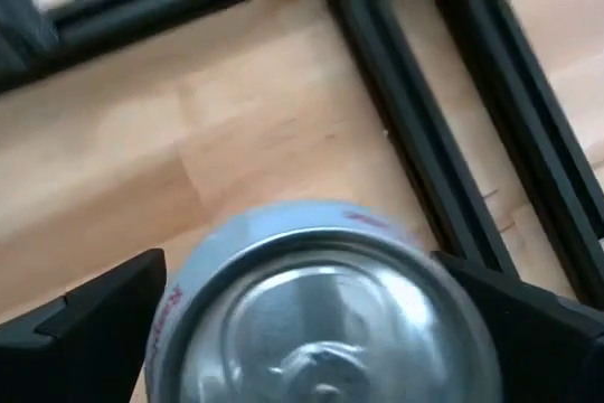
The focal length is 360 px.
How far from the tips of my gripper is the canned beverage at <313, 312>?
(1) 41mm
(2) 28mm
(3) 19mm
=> 1
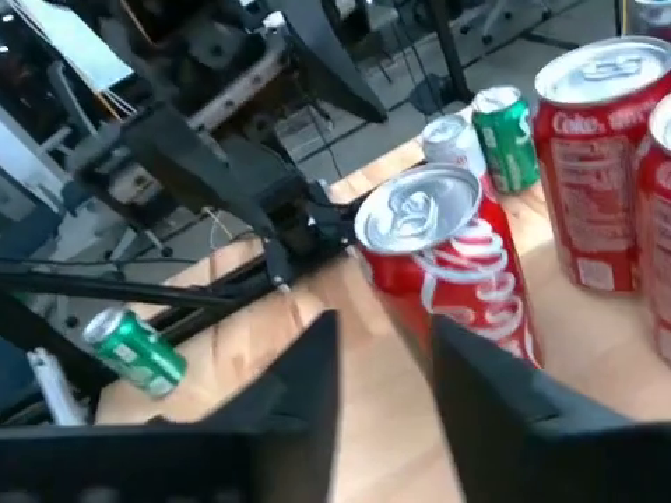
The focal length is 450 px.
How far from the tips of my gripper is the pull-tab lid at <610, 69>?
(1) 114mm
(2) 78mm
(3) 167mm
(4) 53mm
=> 3
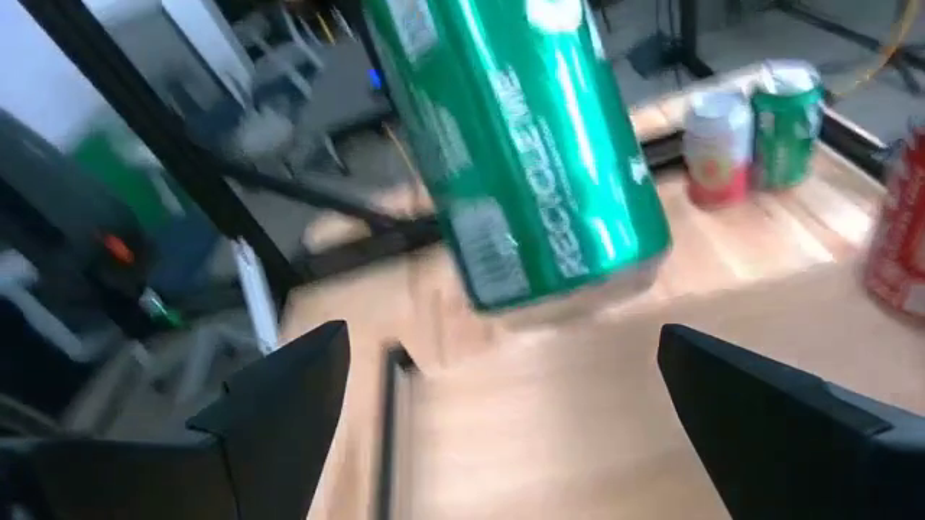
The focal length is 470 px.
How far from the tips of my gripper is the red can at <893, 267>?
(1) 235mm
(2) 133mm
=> 1
